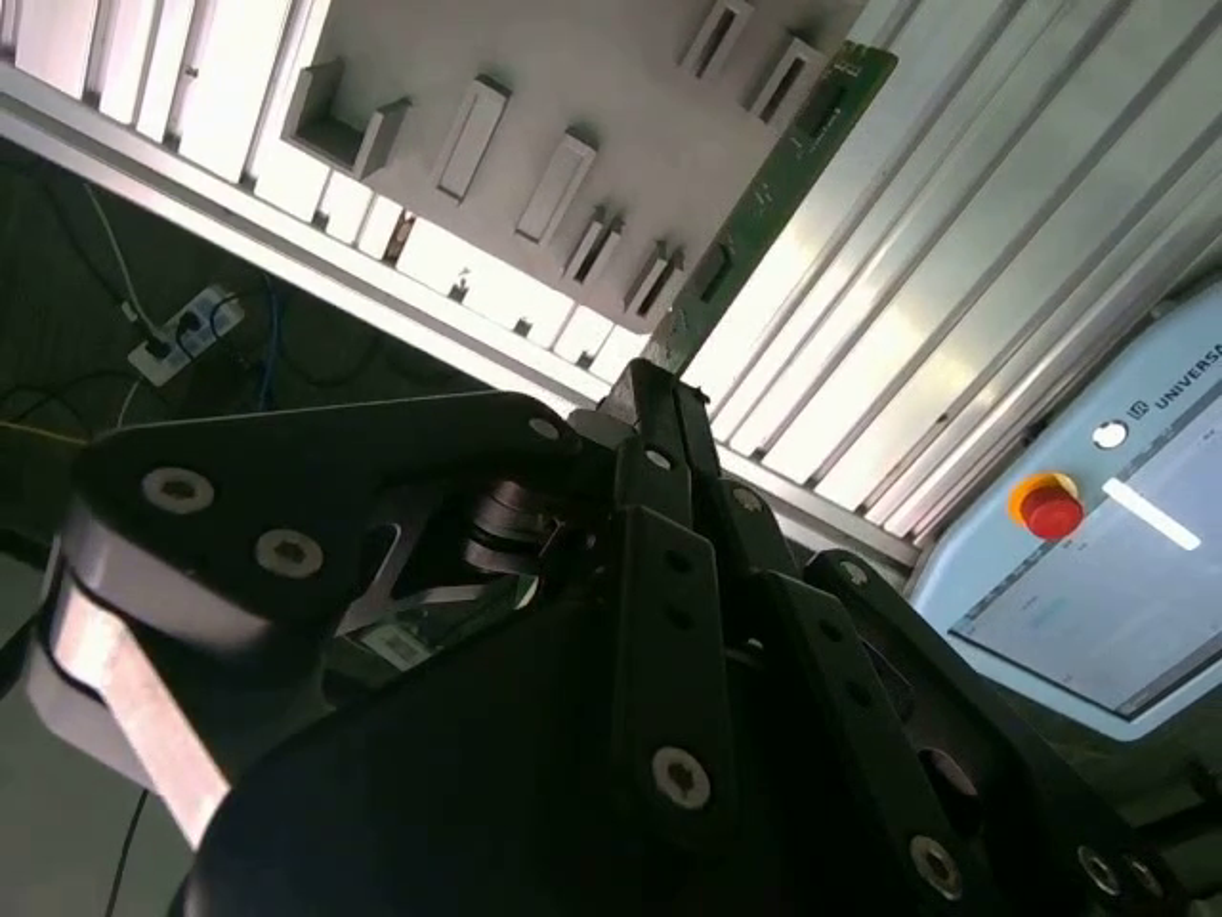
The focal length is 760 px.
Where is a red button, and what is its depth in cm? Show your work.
Pixel: (1047, 511)
Edges: (1031, 492), (1070, 532)
Apparent size = sqrt((1070 - 1031)^2 + (532 - 492)^2) = 56 px
Physical size ≈ 2.9 cm
Depth = focal length * physical size / apparent size = 760 * 2.9 / 56 = 39.4 cm
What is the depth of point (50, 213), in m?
1.237
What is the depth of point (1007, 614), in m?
0.473
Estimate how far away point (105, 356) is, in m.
1.369
